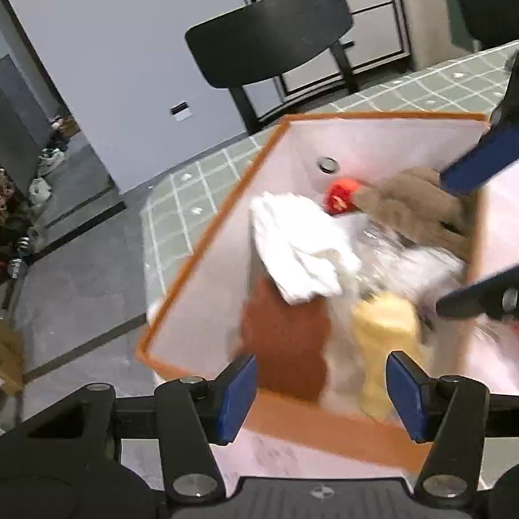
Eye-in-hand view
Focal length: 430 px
Prompt: To pick up the white cloth, how wide is it across? (in cm) Return JSON.
Response: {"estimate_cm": 7.6}

Prompt: How far from the white cloth at pixel (303, 245) is the box at pixel (200, 253)? (in cm) Return JSON.
Response: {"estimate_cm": 8.3}

Prompt: Which is the more faraway one, the red toy at pixel (341, 196) or the box? Return JSON.
Response: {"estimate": "red toy"}

Prompt: Between the tan plush at pixel (420, 211) and the yellow toy at pixel (385, 330), what's the distance? (in cm) Return JSON.
Response: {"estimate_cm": 10.1}

Prompt: Estimate the distance that separates the brown toy at pixel (283, 336) and the red toy at pixel (341, 196). (in cm) Return JSON.
Response: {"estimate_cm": 17.2}

